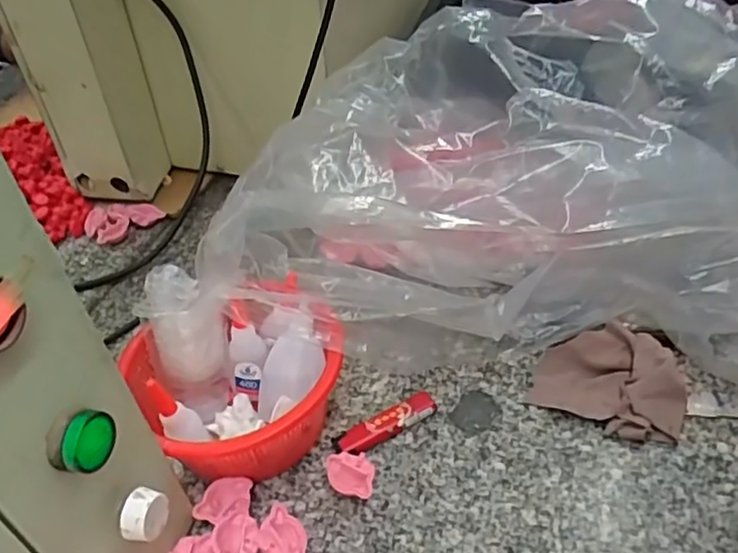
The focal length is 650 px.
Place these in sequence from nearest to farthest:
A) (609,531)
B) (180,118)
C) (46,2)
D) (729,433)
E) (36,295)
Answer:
(36,295)
(609,531)
(729,433)
(46,2)
(180,118)

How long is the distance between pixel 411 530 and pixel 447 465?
0.168 ft

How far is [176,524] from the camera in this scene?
15.51 inches

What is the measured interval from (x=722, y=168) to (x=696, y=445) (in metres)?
0.18

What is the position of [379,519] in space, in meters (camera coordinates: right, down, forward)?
(0.006, 0.150, 0.402)

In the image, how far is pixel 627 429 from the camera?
16.59 inches

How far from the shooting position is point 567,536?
14.94 inches

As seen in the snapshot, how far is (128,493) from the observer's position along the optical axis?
1.126ft

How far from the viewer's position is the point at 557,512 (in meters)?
0.39

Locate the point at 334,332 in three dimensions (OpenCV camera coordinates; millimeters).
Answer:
(-22, 36, 417)

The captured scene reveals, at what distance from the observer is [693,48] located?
1.874ft

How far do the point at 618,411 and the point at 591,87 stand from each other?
0.39m

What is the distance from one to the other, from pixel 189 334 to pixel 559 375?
0.846 feet

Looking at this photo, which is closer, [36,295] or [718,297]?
[36,295]

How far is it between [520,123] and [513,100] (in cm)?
2.3

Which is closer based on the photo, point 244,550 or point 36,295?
point 36,295

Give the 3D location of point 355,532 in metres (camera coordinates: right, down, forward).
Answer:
(-0.008, 0.156, 0.398)

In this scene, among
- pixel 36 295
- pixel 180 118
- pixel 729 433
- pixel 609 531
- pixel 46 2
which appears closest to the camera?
pixel 36 295

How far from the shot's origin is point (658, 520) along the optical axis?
1.246 feet

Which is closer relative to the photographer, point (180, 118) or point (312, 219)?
point (312, 219)

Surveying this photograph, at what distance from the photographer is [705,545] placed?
36.6cm

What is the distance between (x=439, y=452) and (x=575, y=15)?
1.526 feet

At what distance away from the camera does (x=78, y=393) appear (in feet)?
0.99
